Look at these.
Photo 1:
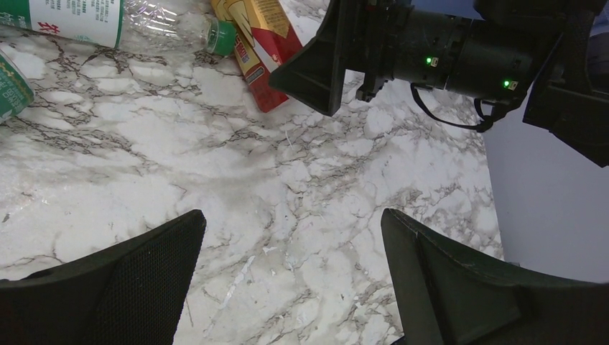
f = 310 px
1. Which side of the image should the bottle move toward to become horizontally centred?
right
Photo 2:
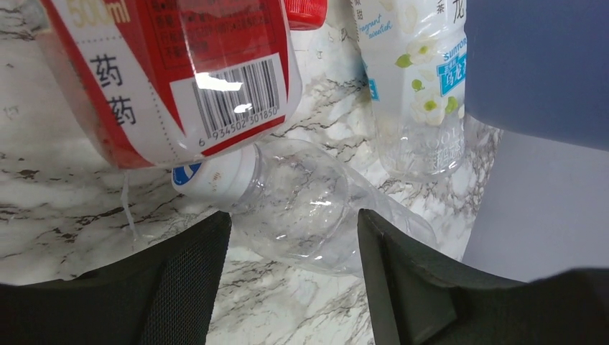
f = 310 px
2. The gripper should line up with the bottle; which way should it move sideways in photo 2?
right
